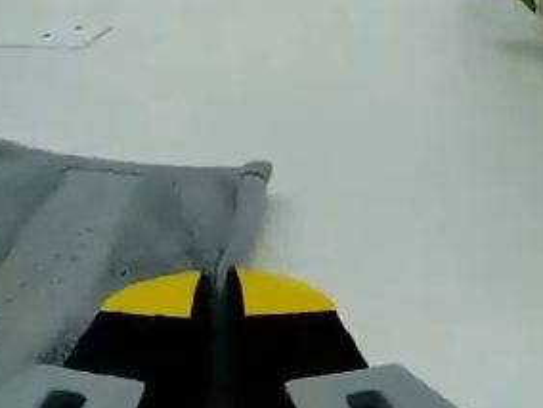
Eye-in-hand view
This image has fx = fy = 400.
Can you tell if the spot at column 440, row 113 is more than 35 centimeters away from the camera? -> No.
Tell me how far into the scene the spot at column 111, row 389 sits, measured from the camera. Report lengths in centimeters. -> 6.4 centimeters.
Report the depth value at the spot at column 461, row 238. Report lengths in centimeters. -> 14.6 centimeters.
From the spot at column 111, row 389, how far is the spot at column 241, row 146? Report lengths in centimeters. -> 14.2 centimeters.
What is the depth value of the spot at column 142, row 315? Report lengths in centimeters. -> 9.1 centimeters.
Quick one: depth of the spot at column 241, row 146? Report lengths in centimeters. -> 19.1 centimeters.
how about the spot at column 52, row 345, is it farther than 5 centimeters from the camera -> Yes.
Estimate depth: the spot at column 52, row 315. Report lengths in centimeters. -> 11.8 centimeters.
